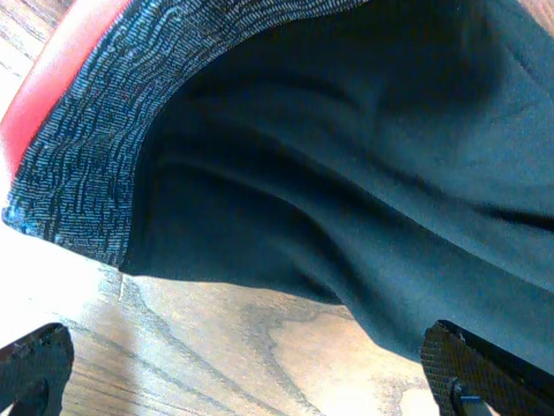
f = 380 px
The image puts the spot at x=174, y=280 at a depth of 17.1 cm.
The image puts the spot at x=197, y=245 at a depth of 16.3 cm.
The image puts the spot at x=540, y=74 at a depth of 18.7 cm.
The image puts the spot at x=362, y=252 at a depth of 19.0 cm.
